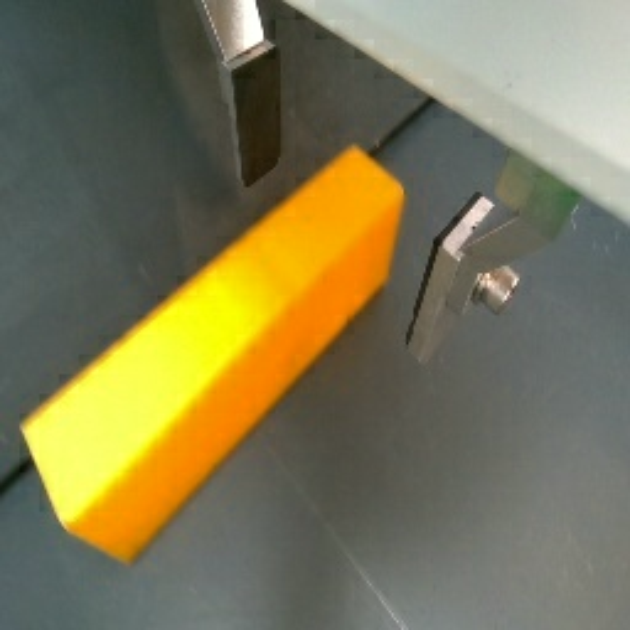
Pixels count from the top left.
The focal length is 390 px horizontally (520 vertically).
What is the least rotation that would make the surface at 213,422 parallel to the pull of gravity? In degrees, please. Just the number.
0
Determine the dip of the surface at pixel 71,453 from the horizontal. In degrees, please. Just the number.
1
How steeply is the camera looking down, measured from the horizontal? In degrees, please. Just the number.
56
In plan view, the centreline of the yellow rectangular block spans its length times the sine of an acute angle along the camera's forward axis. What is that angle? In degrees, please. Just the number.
44
